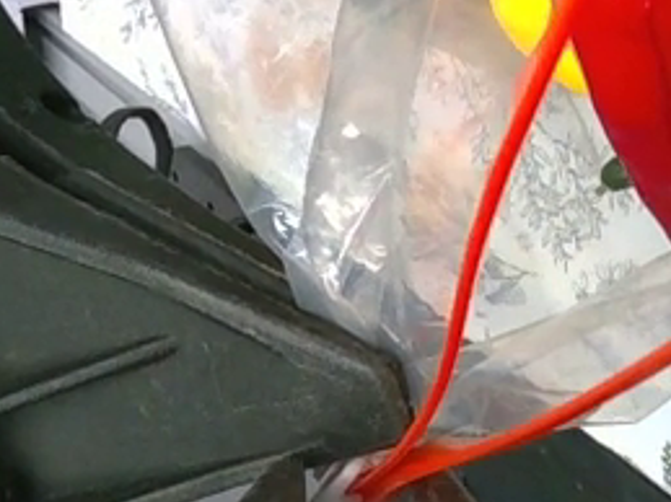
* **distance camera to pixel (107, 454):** 6.2 inches
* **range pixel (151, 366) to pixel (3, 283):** 1.1 inches
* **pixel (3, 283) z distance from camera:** 6.2 inches
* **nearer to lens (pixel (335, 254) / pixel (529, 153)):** pixel (335, 254)
